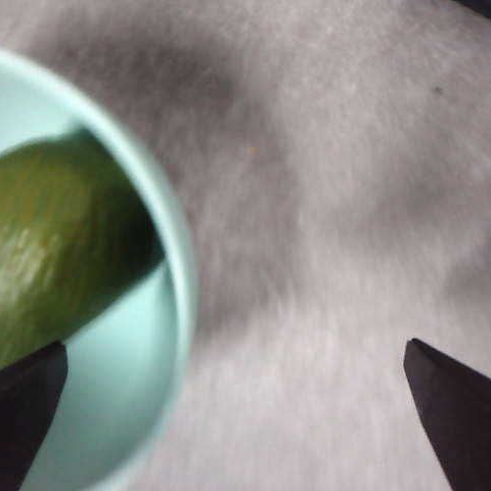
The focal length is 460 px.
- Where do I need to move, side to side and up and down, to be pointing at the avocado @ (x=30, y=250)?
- Left 2.0 inches, up 1.2 inches
